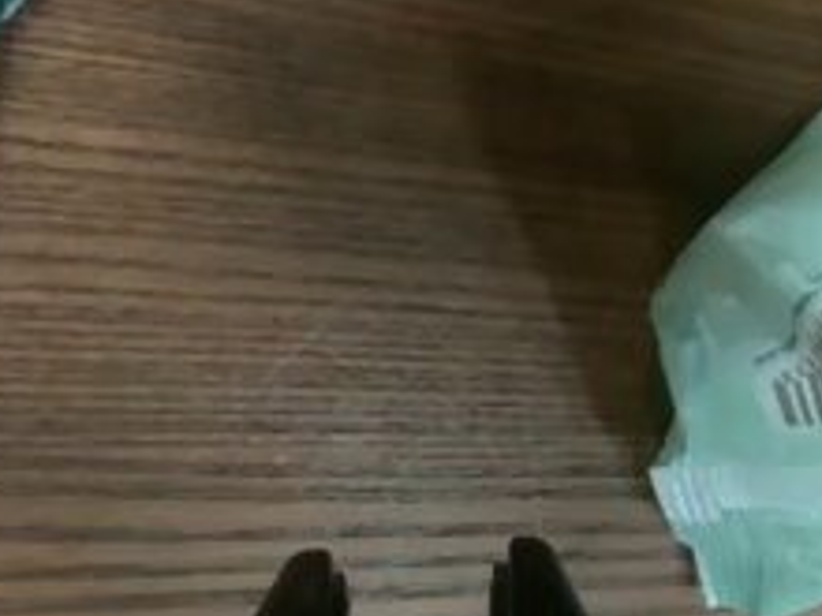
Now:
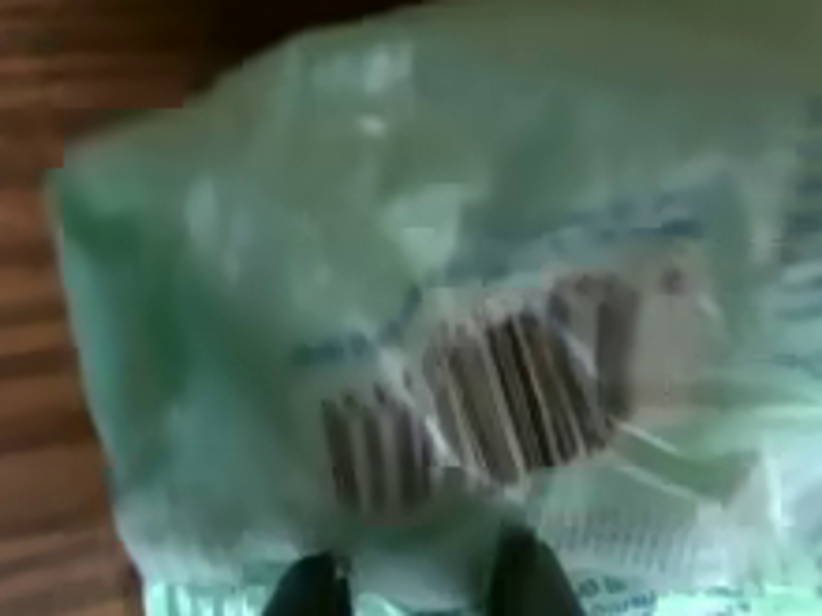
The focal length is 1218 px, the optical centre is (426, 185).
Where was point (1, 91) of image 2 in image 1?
[178, 449]
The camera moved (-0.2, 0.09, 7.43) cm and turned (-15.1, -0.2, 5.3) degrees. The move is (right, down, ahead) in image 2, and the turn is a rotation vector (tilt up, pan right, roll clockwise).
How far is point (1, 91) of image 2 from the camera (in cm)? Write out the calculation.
Match in image 1: (178, 449)
Lens distortion: small
With the camera's turn undone = (178, 449) rotated by (15.1, 0.2, -5.3) degrees = (198, 145)
Shift in x = 198 - 1 = 197 px
Pixels from centre = 198 - 426 = -228 px
Depth = (focal length · move right - pixels from centre · move ahead) / shift = (1218 · (-0.2) - (-228) · 7.43) / 197 = (-243.6 - (-1694.04)) / 197 = 1450.44 / 197 = 7.4 cm
